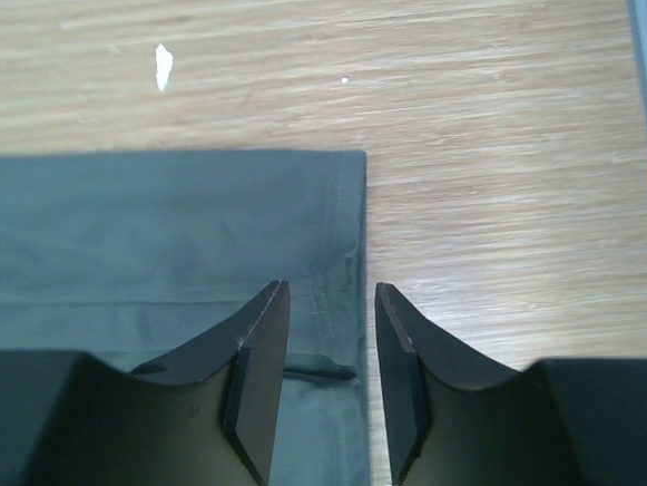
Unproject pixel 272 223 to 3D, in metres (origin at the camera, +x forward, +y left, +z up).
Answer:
(0.270, 0.031, 0.012)

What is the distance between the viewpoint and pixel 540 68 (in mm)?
268

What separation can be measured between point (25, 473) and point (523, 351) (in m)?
0.268

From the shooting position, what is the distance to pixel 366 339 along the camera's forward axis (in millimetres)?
261

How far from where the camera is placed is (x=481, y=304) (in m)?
0.259

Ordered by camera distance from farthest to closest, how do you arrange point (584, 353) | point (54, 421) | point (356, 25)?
point (356, 25)
point (584, 353)
point (54, 421)

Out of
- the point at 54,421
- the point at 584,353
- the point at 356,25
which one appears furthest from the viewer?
the point at 356,25

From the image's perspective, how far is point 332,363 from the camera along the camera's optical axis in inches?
10.24

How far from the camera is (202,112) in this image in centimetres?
27.8

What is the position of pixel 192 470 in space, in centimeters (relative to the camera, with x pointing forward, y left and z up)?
(6.3, 1.9, -3.3)

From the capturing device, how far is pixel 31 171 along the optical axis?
281 millimetres

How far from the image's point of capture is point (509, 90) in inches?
10.56

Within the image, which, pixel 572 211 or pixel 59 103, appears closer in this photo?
pixel 572 211

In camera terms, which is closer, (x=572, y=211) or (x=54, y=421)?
(x=54, y=421)

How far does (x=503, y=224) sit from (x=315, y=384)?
0.488 feet

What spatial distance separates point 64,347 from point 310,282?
0.156m

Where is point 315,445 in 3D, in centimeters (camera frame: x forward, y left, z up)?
(25.7, 0.5, -11.9)

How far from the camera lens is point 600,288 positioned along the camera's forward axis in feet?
0.839

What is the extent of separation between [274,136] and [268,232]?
0.060 metres

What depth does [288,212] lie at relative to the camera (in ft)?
0.885

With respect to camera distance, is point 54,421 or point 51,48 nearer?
point 54,421

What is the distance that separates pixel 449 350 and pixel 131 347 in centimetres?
23.4
